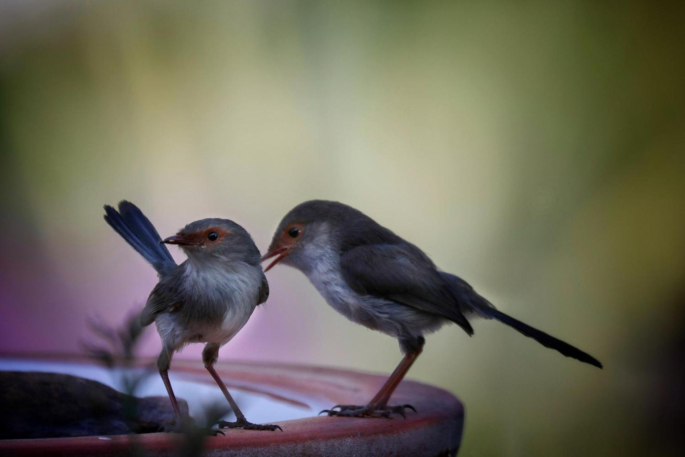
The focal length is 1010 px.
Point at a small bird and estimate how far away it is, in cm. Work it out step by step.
Location: (385, 287)
Endpoints: (281, 224), (598, 367)
Apparent size = sqrt((598 - 281)**2 + (367 - 224)**2) = 348 px
True size ~ 12.4 cm
Distance = focal length * true size / apparent size = 1010 * 12.4 / 348 = 36.0 cm
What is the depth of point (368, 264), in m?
0.357
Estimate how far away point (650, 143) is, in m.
0.443
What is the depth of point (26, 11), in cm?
43.3
